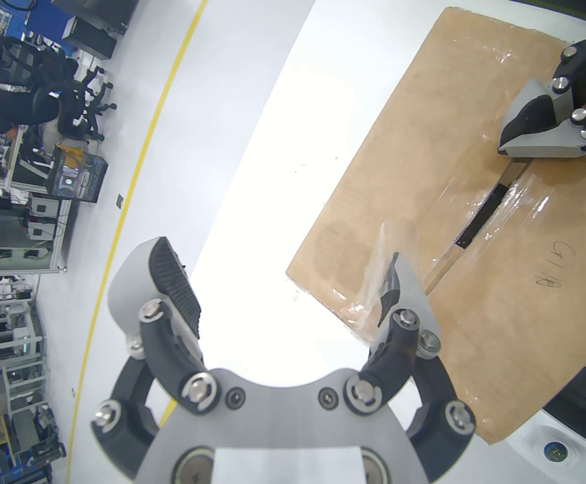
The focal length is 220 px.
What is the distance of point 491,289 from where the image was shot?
162mm

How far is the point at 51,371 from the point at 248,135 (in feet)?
15.407

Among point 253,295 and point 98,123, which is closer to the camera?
point 253,295

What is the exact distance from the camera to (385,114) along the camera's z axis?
207 mm

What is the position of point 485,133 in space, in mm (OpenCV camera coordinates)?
(164, -90, 167)

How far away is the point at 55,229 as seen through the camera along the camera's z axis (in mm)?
2488

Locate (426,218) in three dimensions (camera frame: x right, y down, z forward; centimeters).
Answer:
(12.3, -2.2, 18.8)

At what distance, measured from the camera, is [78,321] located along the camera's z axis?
8.190ft

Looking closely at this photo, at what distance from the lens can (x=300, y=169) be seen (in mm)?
434

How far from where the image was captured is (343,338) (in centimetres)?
38.5

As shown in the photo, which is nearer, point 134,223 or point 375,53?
point 375,53

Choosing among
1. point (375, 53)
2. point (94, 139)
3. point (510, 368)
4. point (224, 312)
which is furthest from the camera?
point (94, 139)

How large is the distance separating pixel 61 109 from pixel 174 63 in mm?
1368

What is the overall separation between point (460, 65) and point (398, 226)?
0.494 feet

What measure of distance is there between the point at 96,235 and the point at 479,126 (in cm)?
305.6

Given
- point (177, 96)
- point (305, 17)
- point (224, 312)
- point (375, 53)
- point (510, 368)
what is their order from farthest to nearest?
point (177, 96) > point (305, 17) > point (224, 312) > point (375, 53) > point (510, 368)

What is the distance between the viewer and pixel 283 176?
0.451 m

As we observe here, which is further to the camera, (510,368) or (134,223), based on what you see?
(134,223)

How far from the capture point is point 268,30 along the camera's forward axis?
125.0 cm

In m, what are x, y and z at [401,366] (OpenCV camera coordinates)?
(0.036, 0.038, 0.067)

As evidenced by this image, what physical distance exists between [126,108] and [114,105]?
0.800ft

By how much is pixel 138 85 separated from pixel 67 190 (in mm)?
1286

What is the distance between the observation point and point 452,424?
59 millimetres
